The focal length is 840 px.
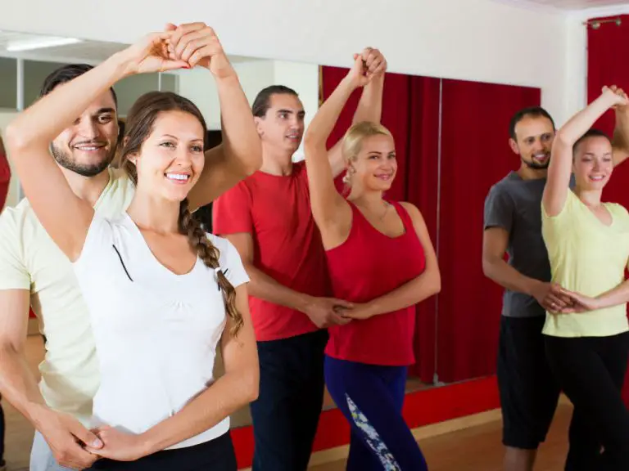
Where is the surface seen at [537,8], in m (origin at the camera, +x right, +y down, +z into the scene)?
(1.38, -1.40, 5.21)

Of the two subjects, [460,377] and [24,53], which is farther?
[460,377]

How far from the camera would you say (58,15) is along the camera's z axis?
10.7ft

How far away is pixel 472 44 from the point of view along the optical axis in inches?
192

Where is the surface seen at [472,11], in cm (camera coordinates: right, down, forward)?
(91, -129, 486)

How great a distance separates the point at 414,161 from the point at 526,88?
106 centimetres

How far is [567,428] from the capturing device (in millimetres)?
4941

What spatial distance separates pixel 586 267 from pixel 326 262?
3.26 feet

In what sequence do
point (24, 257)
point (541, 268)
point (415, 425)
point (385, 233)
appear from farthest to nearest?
point (415, 425) → point (541, 268) → point (385, 233) → point (24, 257)

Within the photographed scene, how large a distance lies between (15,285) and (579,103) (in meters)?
4.39

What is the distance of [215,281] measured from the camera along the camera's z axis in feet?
5.74

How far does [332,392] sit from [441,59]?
2483 mm

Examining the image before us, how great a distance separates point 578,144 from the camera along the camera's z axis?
3430 millimetres

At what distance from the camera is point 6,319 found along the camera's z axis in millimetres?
1876

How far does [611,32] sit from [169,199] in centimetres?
423

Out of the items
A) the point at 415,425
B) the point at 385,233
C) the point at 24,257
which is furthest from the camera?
the point at 415,425

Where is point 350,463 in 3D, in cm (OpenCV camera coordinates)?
(13, 80, 296)

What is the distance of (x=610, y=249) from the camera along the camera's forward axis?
322 cm

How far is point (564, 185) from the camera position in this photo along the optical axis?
3121 millimetres

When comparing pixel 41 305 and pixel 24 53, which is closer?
pixel 41 305

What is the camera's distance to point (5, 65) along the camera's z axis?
10.3 feet

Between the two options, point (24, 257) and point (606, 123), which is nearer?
point (24, 257)

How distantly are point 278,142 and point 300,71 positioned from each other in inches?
35.8
